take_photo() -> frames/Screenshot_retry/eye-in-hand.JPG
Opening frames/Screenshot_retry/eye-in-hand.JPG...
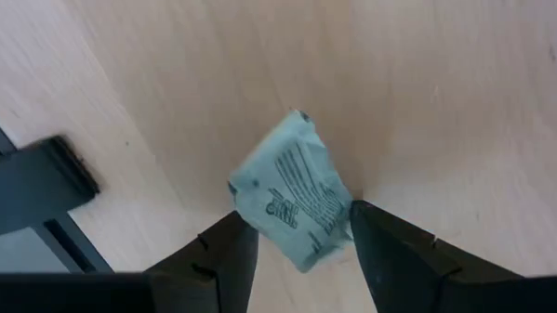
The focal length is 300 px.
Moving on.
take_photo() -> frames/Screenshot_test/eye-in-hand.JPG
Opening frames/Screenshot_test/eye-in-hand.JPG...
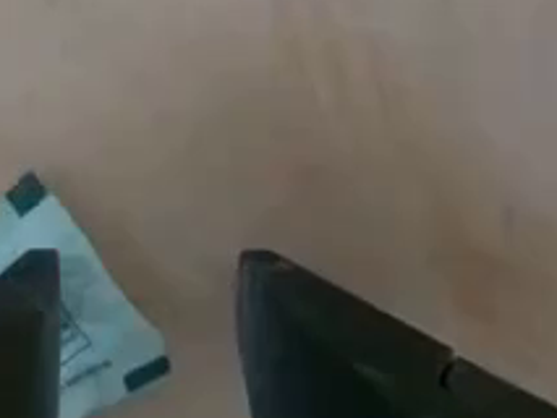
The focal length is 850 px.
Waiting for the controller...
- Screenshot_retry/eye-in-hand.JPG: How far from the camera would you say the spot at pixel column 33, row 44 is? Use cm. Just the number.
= 8.3
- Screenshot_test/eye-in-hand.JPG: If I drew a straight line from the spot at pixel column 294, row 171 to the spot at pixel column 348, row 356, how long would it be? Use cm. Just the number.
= 3.6
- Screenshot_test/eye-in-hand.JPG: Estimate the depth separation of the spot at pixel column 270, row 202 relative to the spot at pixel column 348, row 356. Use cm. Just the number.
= 3.2
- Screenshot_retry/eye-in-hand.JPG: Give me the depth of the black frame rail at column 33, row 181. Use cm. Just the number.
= 9.8
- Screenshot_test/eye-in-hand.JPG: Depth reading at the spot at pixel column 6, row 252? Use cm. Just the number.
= 11.2
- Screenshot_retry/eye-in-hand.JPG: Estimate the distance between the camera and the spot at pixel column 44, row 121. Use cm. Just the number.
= 9.3
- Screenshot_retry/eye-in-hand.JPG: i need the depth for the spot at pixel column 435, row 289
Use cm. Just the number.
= 6.0
